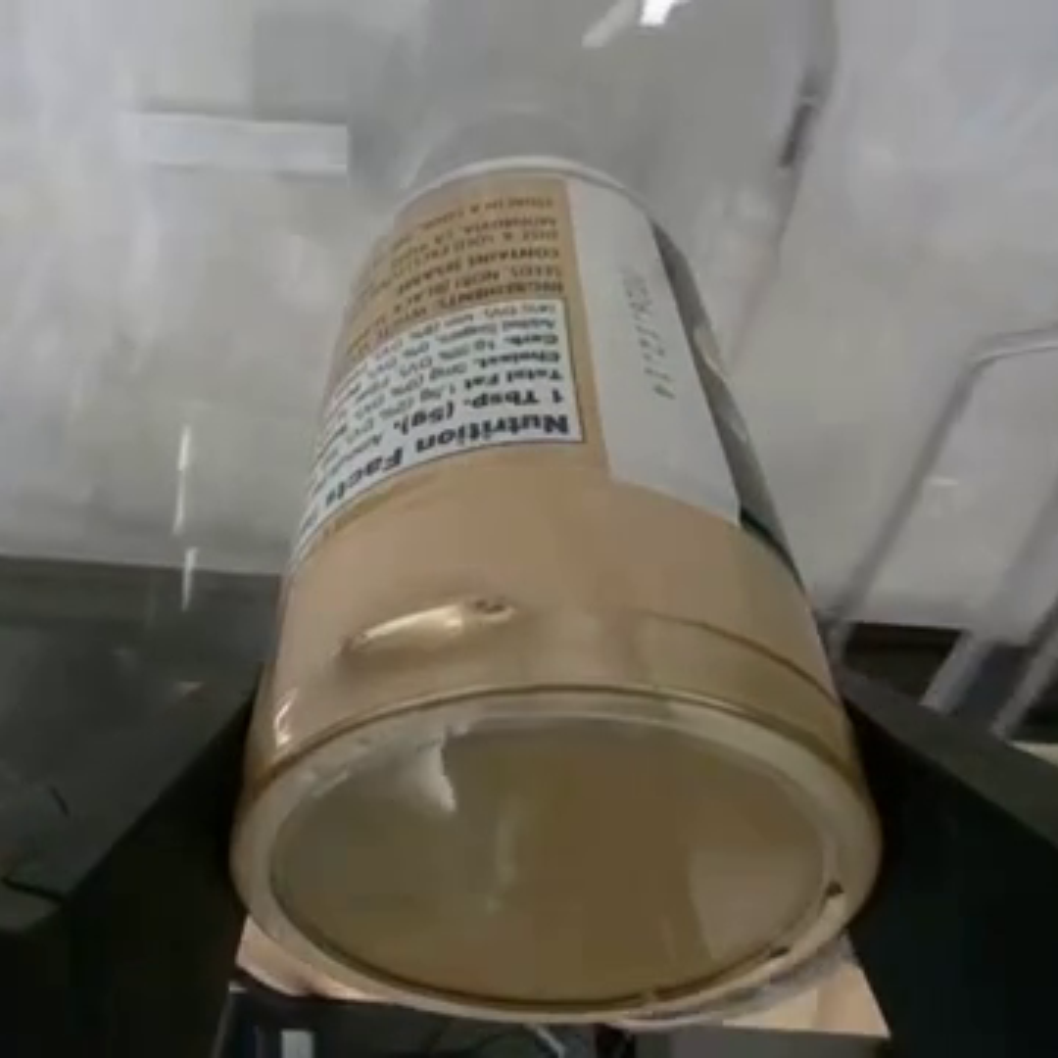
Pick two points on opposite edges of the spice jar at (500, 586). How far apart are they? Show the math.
Actual size ≈ 5.2 cm
Edges: (294, 552), (819, 639)
Apparent size = √((819 − 294)² + (639 − 552)²) = 532 px
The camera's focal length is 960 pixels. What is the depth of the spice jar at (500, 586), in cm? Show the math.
Depth = focal length × actual size ÷ apparent size = 960 × 5.2 ÷ 532 = 9.4 cm
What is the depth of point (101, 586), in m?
0.241
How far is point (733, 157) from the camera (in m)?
0.187
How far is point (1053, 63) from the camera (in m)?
0.179
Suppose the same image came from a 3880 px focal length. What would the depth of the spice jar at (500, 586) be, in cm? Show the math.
Depth = focal length × actual size ÷ apparent size = 3880 × 5.2 ÷ 532 = 37.9 cm
